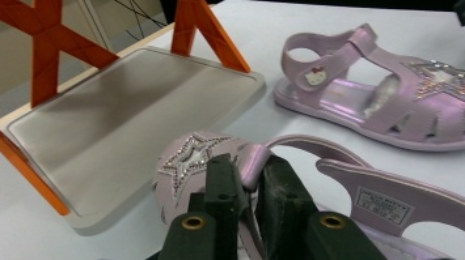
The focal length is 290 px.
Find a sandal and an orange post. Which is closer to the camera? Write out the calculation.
Sandal: at (430, 111), depth ≈ 19.4 cm
Orange post: at (194, 16), depth ≈ 32.7 cm
Depths: 19.4 < 32.7
Closer: sandal
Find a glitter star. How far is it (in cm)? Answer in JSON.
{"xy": [446, 79], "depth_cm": 19.7}
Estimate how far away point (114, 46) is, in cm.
187.6
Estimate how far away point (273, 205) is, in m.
0.082
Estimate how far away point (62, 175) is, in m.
0.269
